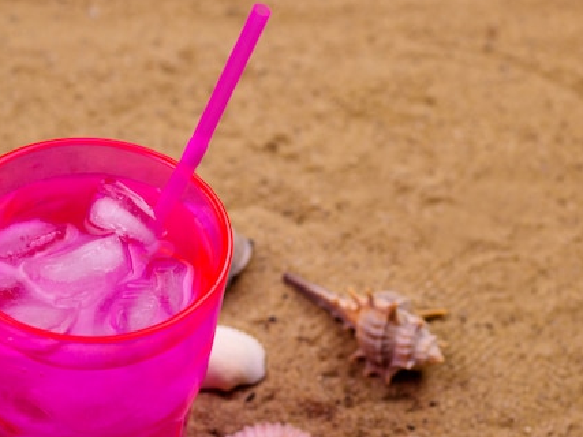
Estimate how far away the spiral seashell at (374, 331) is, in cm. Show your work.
Edges: (284, 281), (447, 312)
Real size ≈ 6.3 cm
Size in the image = √((447 − 284)² + (312 − 281)²) = 166 px
Focal length ≈ 1730 px
Distance = focal length × real size / size in the image = 1730 × 6.3 / 166 = 65.7 cm
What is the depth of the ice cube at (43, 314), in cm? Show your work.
Edges: (3, 308), (73, 323)
Real size ≈ 2.3 cm
Size in the image = √((73 − 3)² + (323 − 308)²) = 72 px
Distance = focal length × real size / size in the image = 1730 × 2.3 / 72 = 55.3 cm
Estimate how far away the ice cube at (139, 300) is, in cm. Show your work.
Edges: (104, 333), (190, 265)
Real size ≈ 3.5 cm
Size in the image = √((190 − 104)² + (333 − 265)²) = 110 px
Distance = focal length × real size / size in the image = 1730 × 3.5 / 110 = 55.0 cm
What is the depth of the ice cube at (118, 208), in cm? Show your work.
Edges: (87, 218), (157, 237)
Real size ≈ 2.4 cm
Size in the image = √((157 − 87)² + (237 − 218)²) = 73 px
Distance = focal length × real size / size in the image = 1730 × 2.4 / 73 = 56.9 cm
